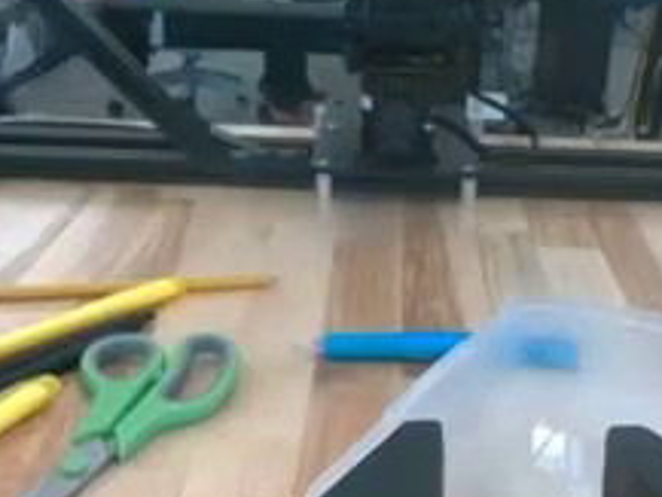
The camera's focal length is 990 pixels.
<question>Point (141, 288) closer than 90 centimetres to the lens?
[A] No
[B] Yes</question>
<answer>[B] Yes</answer>
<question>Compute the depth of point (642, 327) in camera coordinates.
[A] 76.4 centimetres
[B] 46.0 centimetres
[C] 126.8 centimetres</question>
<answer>[B] 46.0 centimetres</answer>
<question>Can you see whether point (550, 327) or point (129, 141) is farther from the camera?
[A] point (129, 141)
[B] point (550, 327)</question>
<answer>[A] point (129, 141)</answer>
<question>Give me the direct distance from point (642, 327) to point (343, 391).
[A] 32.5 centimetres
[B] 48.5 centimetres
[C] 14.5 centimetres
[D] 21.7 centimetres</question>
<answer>[C] 14.5 centimetres</answer>
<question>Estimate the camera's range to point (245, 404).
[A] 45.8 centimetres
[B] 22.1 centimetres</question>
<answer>[A] 45.8 centimetres</answer>
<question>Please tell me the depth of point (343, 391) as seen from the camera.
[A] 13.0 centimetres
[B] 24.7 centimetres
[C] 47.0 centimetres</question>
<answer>[C] 47.0 centimetres</answer>
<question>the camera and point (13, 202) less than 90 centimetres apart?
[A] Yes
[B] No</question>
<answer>[A] Yes</answer>
